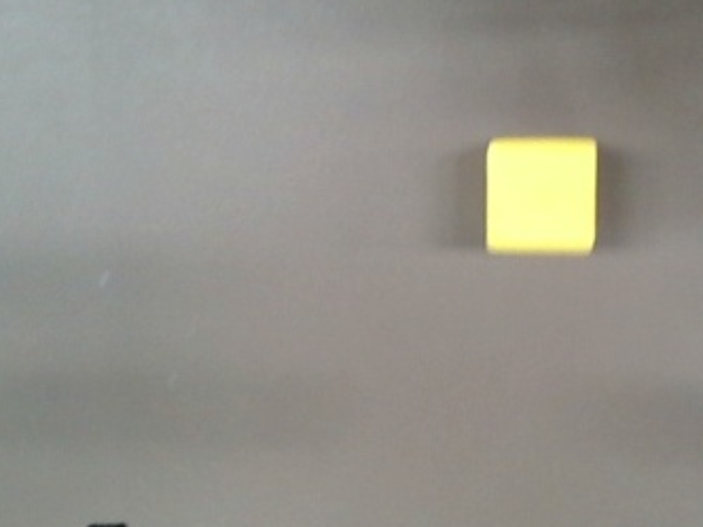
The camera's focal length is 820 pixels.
point (583, 521) depth estimate - 440 millimeters
point (356, 206) camera distance - 436 millimeters
nearest to cam (point (672, 53)|point (297, 407)) - point (672, 53)
